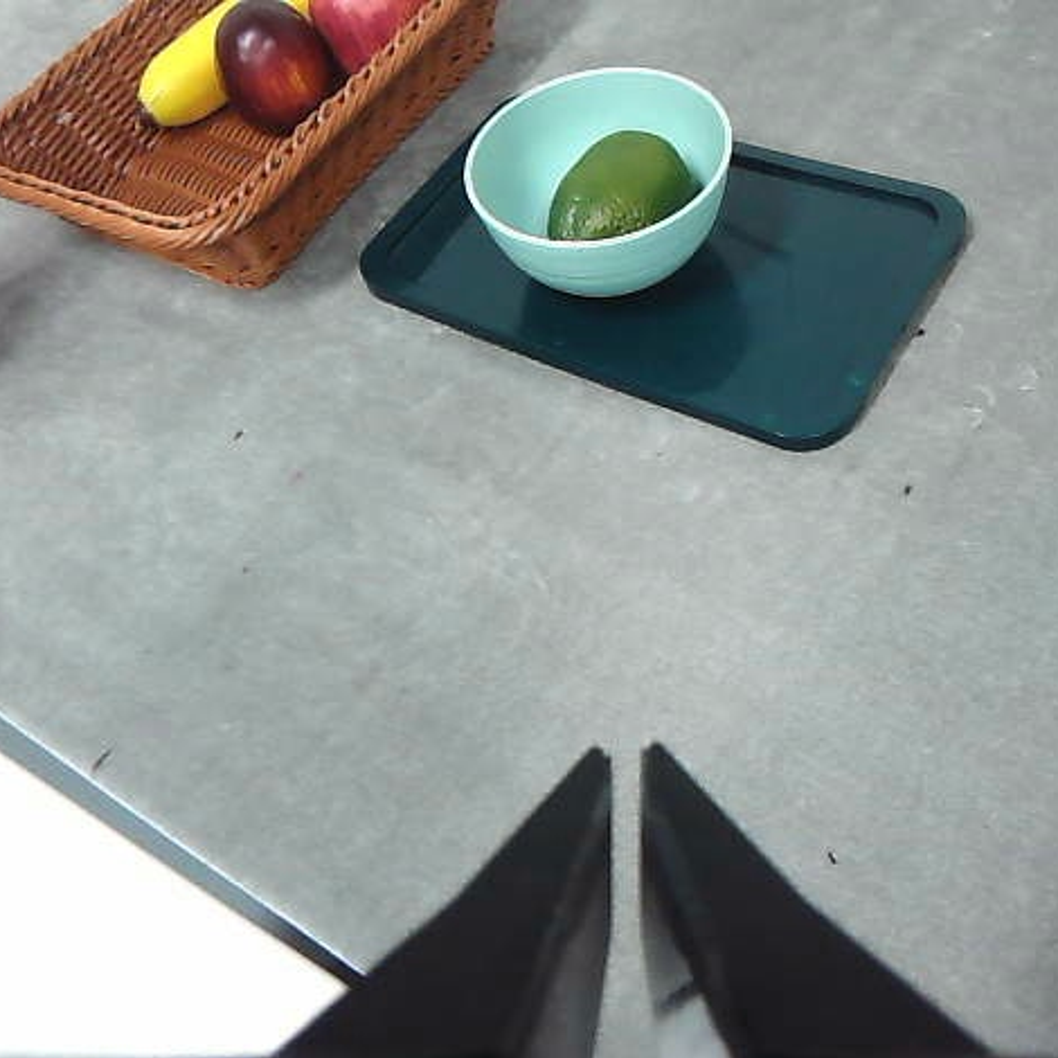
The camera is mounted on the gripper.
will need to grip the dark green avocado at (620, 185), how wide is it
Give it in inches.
2.6

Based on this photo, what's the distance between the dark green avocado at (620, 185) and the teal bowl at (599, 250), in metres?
0.040

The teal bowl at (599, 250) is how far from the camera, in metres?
0.426

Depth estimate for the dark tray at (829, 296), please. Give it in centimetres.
46.4

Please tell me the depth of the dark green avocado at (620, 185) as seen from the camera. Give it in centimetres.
44.6

